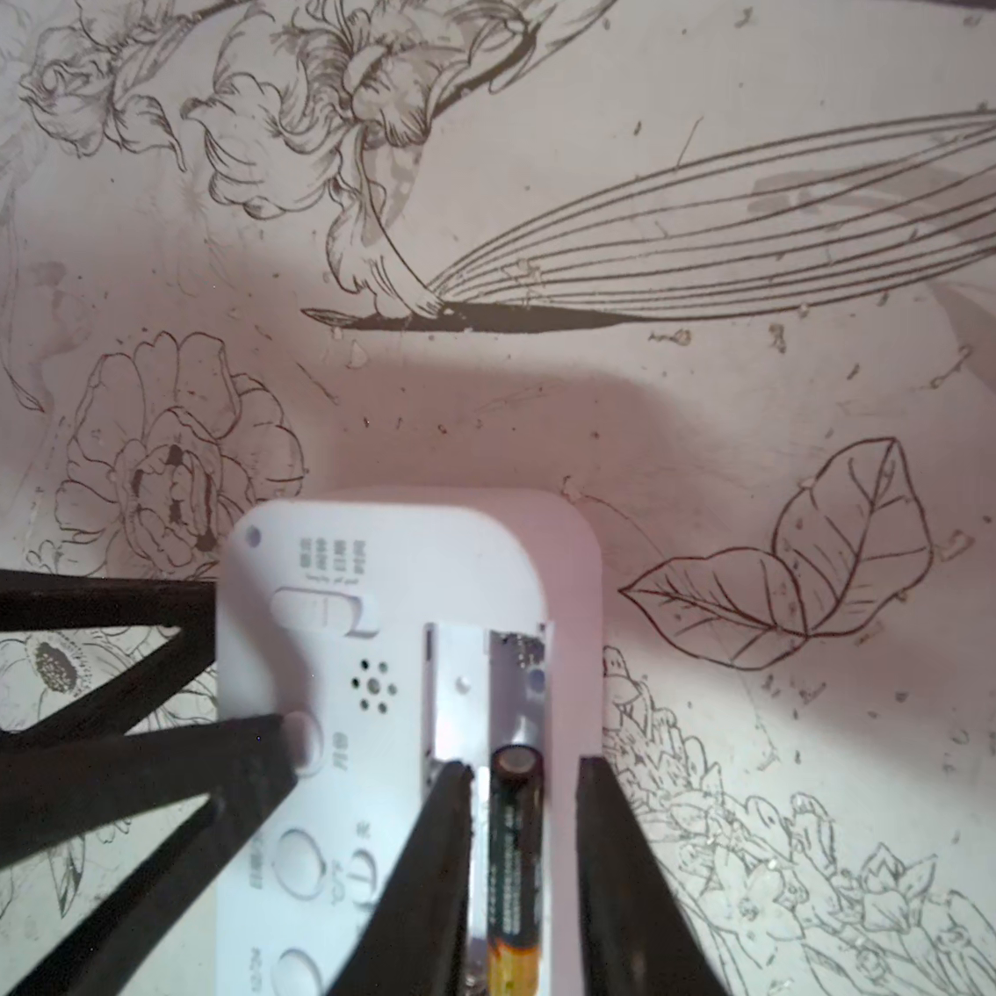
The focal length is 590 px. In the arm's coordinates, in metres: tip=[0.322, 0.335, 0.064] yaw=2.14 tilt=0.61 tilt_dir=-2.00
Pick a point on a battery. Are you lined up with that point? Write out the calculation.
Battery: pixel (515, 767)
Where the gripper would land, going straight down: (544, 768)
Error right in the picture ≈ -0.004 m
Error up in the picture ≈ 0.000 m
Picture right, in the arm's axes = (cos(yaw), sin(yaw)) = (cos(2.14), sin(2.14)) = (-0.539, 0.842)
Picture up, in the arm's axes = (-sin(yaw), cos(yaw)) = (-0.842, -0.539)
Move = error right × picture right + error up × picture up = -0.004 × (-0.539, 0.842) + 0.000 × (-0.842, -0.539) = (0.002, -0.003) m
Goal = tip + move = (0.322, 0.335) + (0.002, -0.003) = (0.324, 0.332) m
Distance to move = √(0.002² + (-0.003)²) = 0.004 m
Lined up (within 0.02 m)? 0.004 < 0.02, so yes
